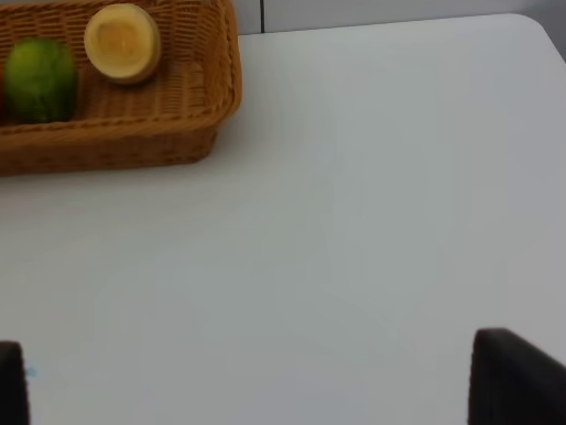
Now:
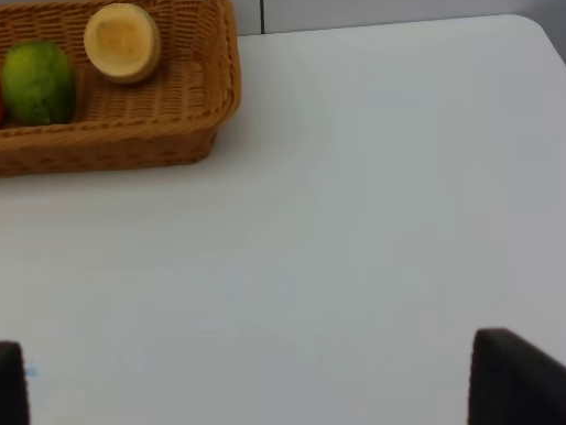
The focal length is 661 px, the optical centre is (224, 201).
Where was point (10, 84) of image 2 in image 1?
[12, 80]
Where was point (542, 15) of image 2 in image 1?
[542, 14]
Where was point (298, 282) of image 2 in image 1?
[299, 281]
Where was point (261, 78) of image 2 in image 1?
[261, 78]
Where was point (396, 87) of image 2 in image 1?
[397, 86]
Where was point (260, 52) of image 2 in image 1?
[260, 51]
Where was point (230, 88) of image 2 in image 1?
[231, 87]
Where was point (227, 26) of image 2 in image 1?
[228, 26]
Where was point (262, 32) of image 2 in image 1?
[262, 31]
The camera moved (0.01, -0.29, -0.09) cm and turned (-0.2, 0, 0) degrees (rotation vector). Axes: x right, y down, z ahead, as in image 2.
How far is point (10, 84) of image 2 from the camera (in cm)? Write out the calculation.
In image 1: (12, 80)
Lens distortion: small
Corrected for the turn = (12, 80) rotated by (0.2, 0, 0) degrees = (12, 78)
Shift in y = 78 − 84 = -6 px, too small to triangulate
Depth ≈ 53.2 cm
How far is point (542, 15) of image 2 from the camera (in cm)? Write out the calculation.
In image 1: (542, 14)
Lens distortion: small
Corrected for the turn = (542, 14) rotated by (0.2, 0, 0) degrees = (542, 12)
Shift in y = 12 − 15 = -3 px, too small to triangulate
Depth ≈ 66.4 cm
